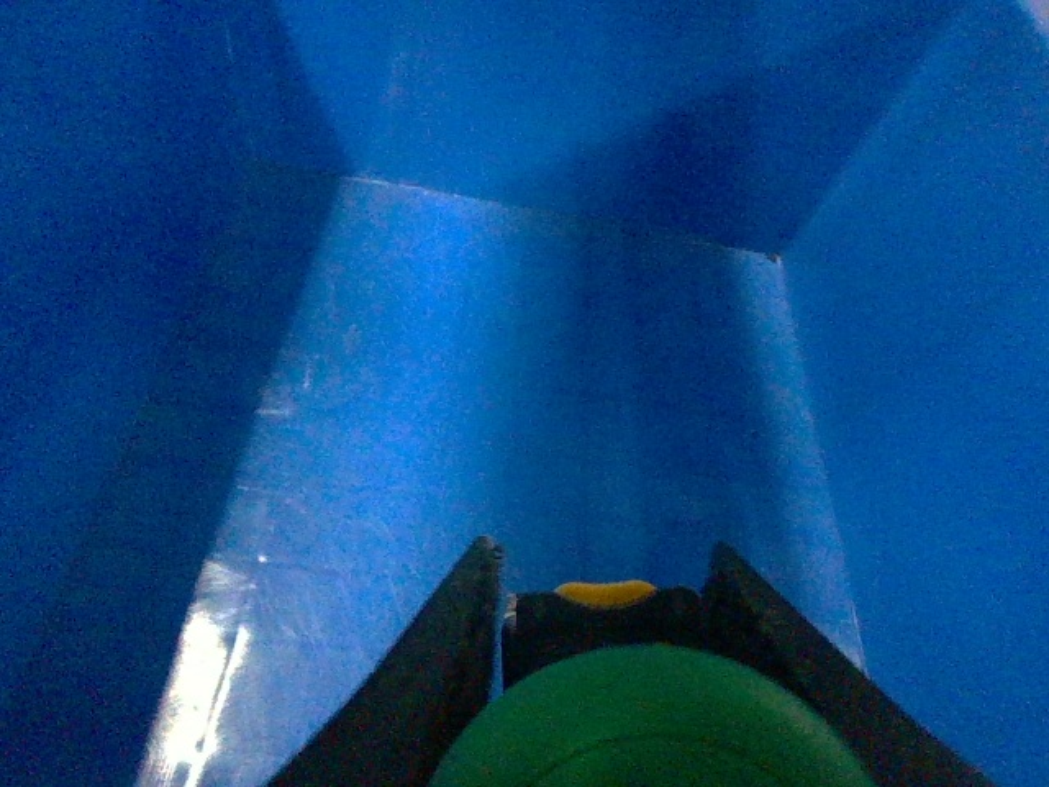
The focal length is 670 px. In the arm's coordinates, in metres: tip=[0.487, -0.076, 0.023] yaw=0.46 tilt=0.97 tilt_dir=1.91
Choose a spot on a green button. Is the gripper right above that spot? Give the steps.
Green button: pixel (656, 722)
Spot straight below the gripper: (478, 653)
Offset right in the picture ≈ -0.003 m
Offset up in the picture ≈ -0.022 m
Picture right, in the arm's axes = (cos(yaw), sin(yaw)) = (cos(0.46), sin(0.46)) = (0.896, 0.444)
Picture up, in the arm's axes = (-sin(yaw), cos(yaw)) = (-0.444, 0.896)
Move = offset right · picture right + offset up · picture up = -0.003 · (0.896, 0.444) + (-0.022) · (-0.444, 0.896) = (0.007, -0.021) m
New position = tip + move = (0.487, -0.076) + (0.007, -0.021) = (0.494, -0.097) m
Length of the move = √(0.007² + (-0.021)²) = 0.022 m
Lined up (within 0.02 m)? 0.022 ≥ 0.02, so no
